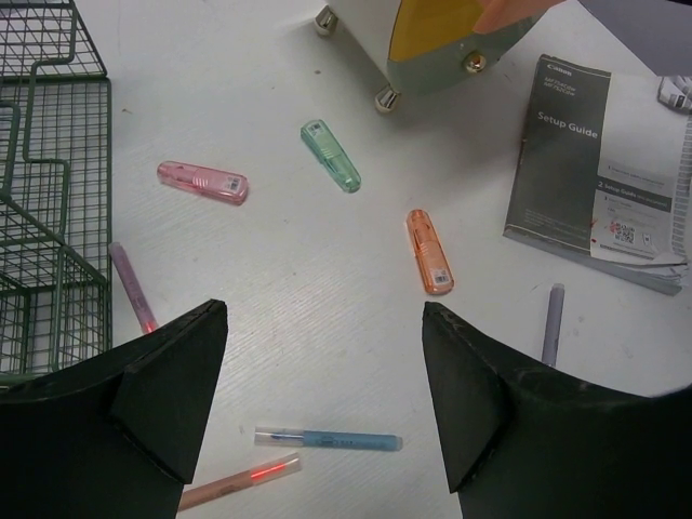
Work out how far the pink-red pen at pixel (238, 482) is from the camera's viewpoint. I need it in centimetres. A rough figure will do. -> 32 centimetres or so.
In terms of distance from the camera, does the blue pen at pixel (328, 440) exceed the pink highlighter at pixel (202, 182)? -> No
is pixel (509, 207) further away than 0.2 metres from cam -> Yes
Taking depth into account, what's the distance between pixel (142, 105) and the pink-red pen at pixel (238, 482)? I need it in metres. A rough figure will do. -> That's roughly 0.37 metres.
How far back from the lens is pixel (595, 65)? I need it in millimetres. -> It's roughly 531 millimetres from the lens.
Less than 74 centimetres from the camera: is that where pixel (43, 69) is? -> Yes
